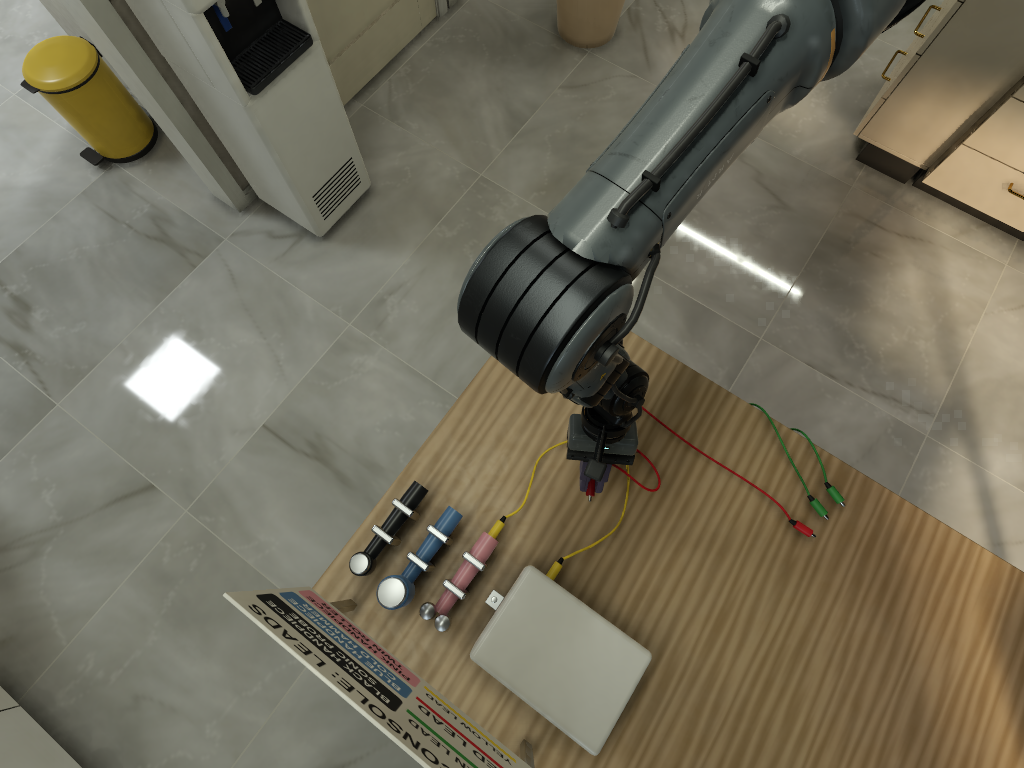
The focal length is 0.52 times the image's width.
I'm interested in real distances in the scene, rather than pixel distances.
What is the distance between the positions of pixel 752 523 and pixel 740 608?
0.138 meters

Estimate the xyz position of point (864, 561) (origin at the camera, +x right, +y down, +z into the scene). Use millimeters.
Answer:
(582, 293, 904)

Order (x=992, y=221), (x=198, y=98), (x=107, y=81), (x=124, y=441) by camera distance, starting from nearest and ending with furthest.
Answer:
(x=198, y=98), (x=124, y=441), (x=107, y=81), (x=992, y=221)

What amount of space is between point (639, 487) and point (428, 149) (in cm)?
180.4

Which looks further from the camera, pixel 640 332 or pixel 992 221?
pixel 992 221

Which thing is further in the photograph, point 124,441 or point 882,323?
point 882,323

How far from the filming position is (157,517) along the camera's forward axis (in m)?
1.752

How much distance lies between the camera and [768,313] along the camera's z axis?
6.537 feet

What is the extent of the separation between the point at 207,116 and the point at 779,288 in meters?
2.031

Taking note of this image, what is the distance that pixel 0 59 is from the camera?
2380mm

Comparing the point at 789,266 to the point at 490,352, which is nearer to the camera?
the point at 490,352

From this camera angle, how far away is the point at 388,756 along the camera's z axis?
5.054 ft

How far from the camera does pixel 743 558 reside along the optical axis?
2.969ft

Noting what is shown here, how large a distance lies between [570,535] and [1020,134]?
2.053m

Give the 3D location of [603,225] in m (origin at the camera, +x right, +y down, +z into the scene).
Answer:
(0.056, -0.096, 0.333)

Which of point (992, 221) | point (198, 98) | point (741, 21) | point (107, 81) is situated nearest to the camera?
point (741, 21)

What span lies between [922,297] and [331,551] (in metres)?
2.264

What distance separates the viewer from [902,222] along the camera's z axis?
2121 mm

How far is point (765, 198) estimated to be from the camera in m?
2.155

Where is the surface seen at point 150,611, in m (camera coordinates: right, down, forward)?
(-1.098, 0.691, 1.661)

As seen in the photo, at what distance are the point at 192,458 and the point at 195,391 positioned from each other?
23.6 centimetres

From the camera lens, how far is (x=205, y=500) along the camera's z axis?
177.0 cm

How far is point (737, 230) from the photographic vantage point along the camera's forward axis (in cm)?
210.7
